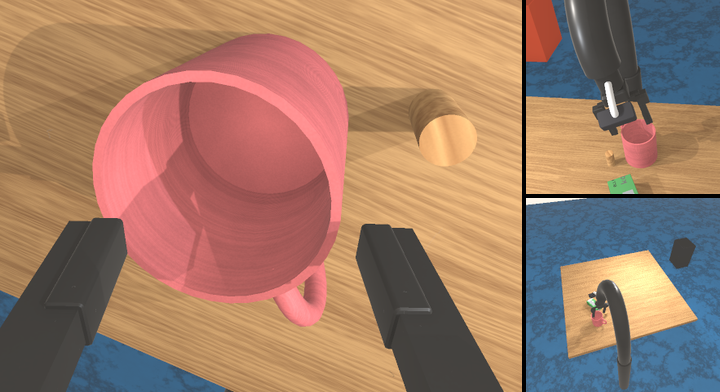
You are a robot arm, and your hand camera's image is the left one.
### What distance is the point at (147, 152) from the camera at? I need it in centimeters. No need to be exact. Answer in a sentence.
Measured from the camera, the point at (147, 152) is 17 cm away.

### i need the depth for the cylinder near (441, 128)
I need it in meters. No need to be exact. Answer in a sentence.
The cylinder near (441, 128) appears at a camera distance of 0.15 m.

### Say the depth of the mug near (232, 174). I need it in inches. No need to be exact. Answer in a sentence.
The mug near (232, 174) lies at roughly 9 in from the camera.

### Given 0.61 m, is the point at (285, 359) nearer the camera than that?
Yes

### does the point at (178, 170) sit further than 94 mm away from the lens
Yes

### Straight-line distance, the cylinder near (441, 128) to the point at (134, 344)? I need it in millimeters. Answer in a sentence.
The distance separating the cylinder near (441, 128) and the point at (134, 344) is roughly 245 mm.

